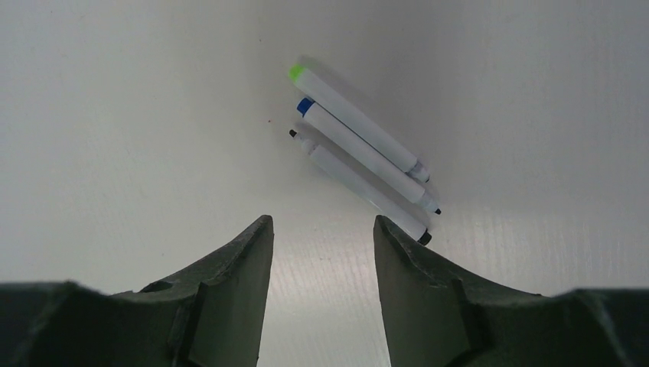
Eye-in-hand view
> Could you check if point 78,116 is closer to the camera than 9.9 cm? (Y/N)
N
> What's farther from the viewpoint: point 403,150 or point 422,261?
point 403,150
> Farther one, point 392,153 or point 220,238?
point 220,238
